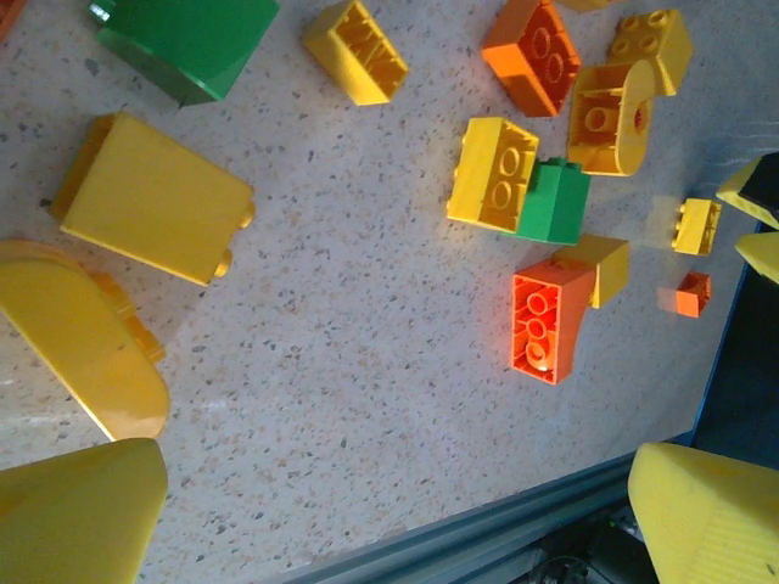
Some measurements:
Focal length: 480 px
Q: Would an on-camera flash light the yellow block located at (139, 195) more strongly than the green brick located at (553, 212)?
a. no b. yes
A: b.
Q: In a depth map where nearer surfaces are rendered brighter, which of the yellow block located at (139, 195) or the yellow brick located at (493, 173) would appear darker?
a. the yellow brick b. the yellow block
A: a.
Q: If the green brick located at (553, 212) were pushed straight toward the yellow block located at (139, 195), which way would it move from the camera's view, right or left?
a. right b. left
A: b.
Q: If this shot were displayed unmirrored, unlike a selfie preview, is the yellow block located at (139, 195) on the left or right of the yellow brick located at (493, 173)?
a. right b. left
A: b.
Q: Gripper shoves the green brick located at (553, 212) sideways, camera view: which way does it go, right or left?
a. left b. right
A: b.
